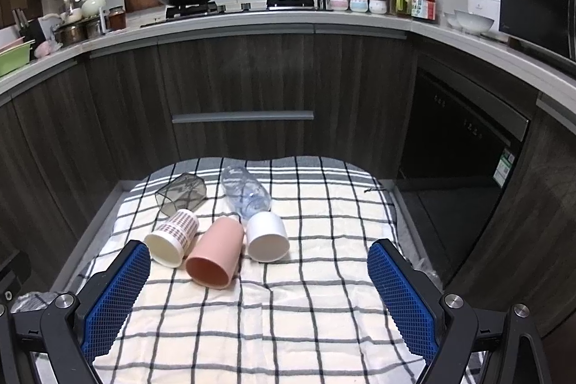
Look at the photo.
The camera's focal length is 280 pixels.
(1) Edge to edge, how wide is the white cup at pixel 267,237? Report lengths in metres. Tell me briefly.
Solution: The white cup at pixel 267,237: about 0.066 meters.
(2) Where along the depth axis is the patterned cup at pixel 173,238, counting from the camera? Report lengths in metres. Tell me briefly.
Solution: The depth is 0.427 meters.
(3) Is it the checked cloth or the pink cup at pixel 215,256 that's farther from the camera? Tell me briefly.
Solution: The pink cup is farther.
